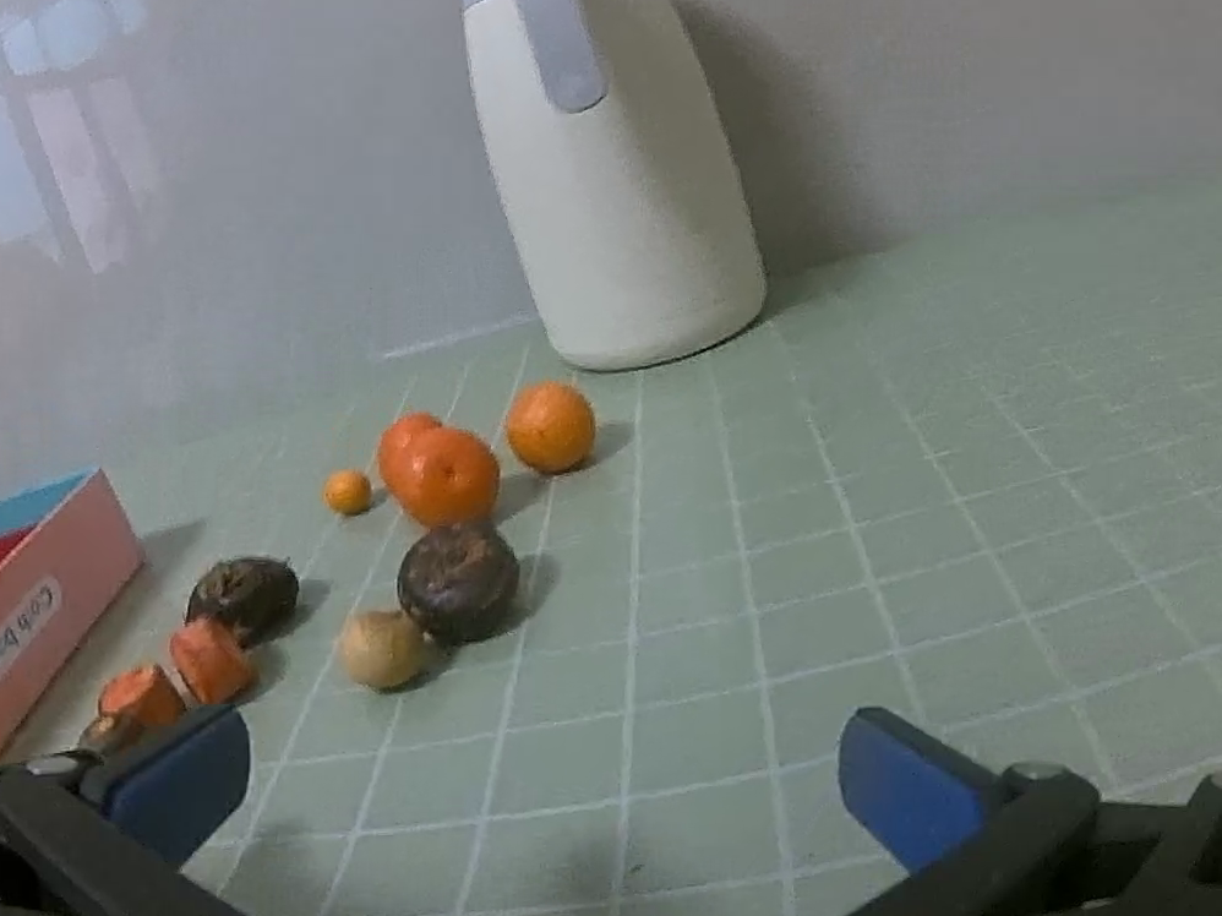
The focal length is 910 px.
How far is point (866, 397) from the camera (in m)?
0.359
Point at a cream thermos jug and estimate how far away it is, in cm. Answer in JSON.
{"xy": [593, 99], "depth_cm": 36.4}
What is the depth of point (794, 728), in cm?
21.2
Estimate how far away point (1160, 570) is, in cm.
20.7
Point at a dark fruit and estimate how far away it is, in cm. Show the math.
Pixel: (457, 574)
Endpoints: (398, 594), (518, 574)
Size in pixels = √((518 − 398)² + (594 − 574)²) = 122 px
True size ≈ 4.0 cm
Distance = focal length × true size ÷ size in pixels = 910 × 4.0 ÷ 122 = 29.8 cm
